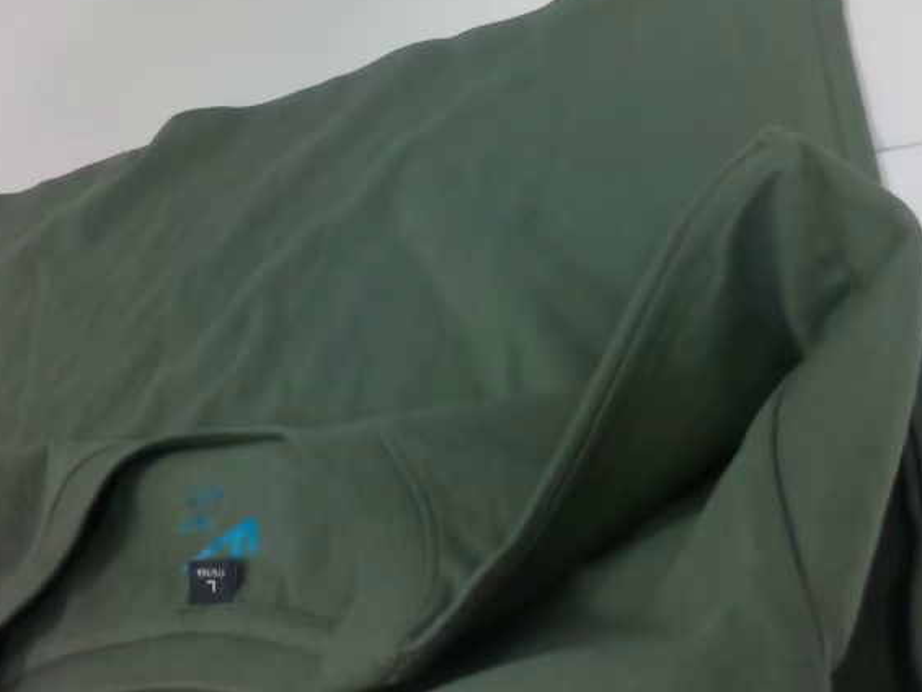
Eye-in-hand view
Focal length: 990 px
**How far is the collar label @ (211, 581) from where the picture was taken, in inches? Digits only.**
12.6

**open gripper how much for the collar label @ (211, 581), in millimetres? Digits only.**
14

